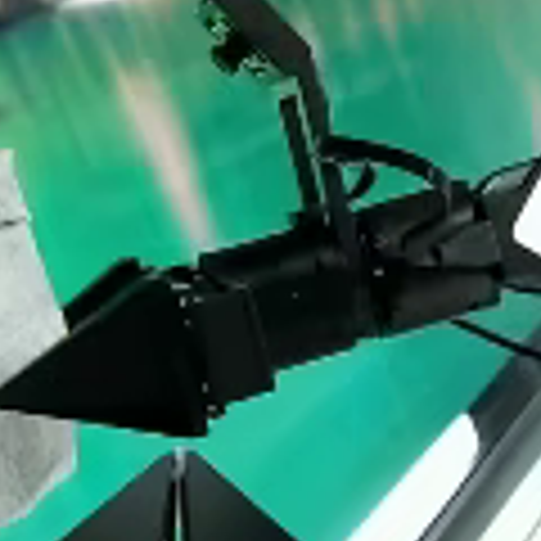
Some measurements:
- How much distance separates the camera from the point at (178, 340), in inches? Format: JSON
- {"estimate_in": 15.9}
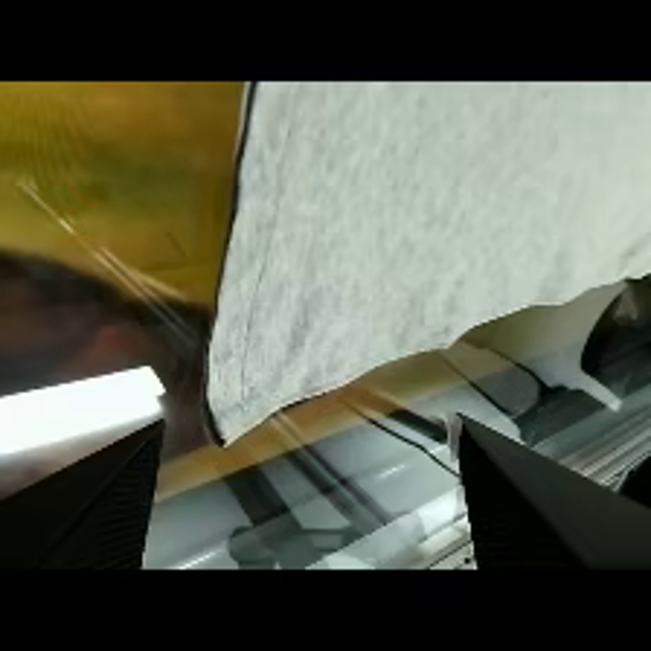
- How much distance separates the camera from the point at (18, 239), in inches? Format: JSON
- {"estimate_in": 8.0}
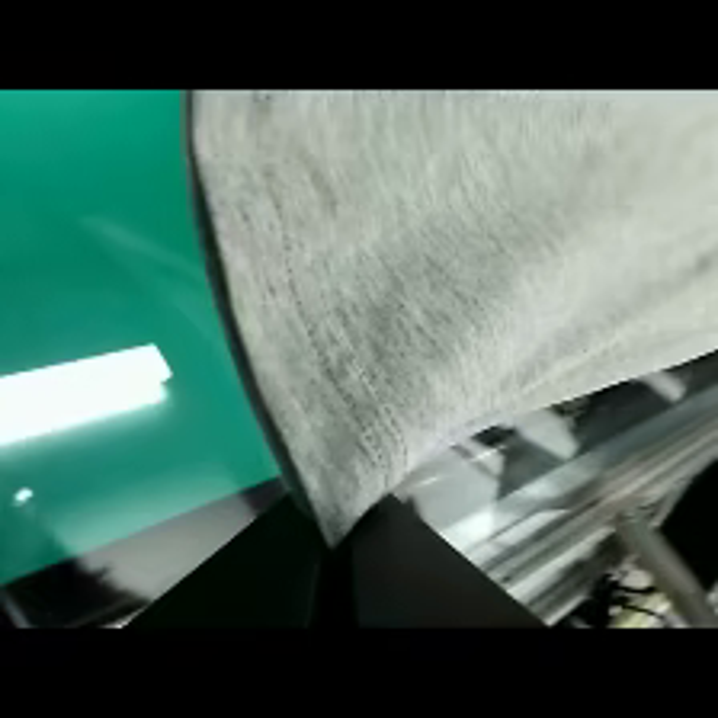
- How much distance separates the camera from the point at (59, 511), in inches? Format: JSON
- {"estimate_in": 9.8}
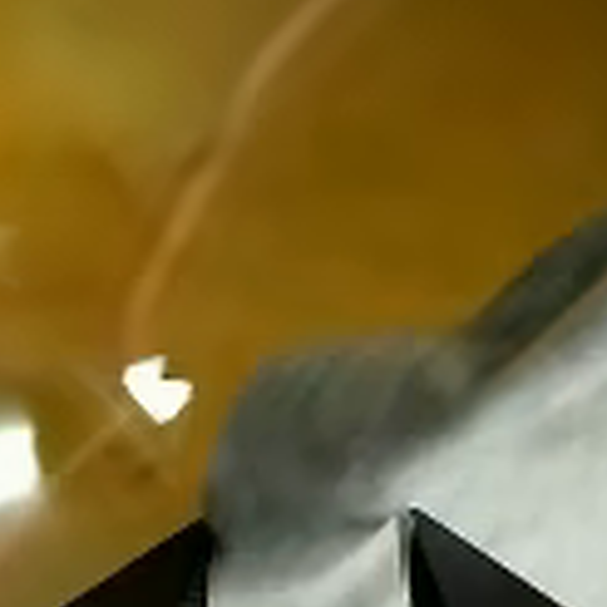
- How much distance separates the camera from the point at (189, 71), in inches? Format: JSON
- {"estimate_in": 6.6}
